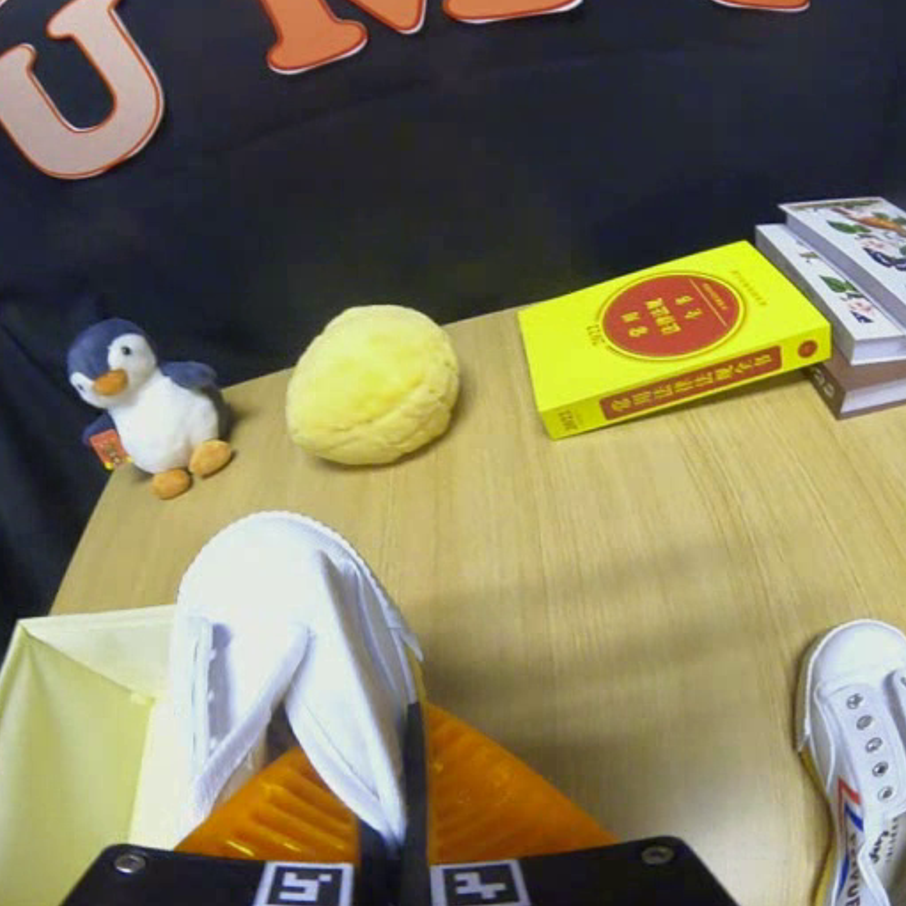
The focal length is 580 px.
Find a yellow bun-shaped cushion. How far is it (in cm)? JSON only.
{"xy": [376, 374], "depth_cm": 47.0}
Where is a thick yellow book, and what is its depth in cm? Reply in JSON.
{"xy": [692, 327], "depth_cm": 42.8}
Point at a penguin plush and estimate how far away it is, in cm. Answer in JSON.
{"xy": [155, 398], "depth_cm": 57.4}
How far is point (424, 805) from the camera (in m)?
0.091
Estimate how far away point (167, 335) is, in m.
0.834
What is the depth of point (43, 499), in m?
0.888
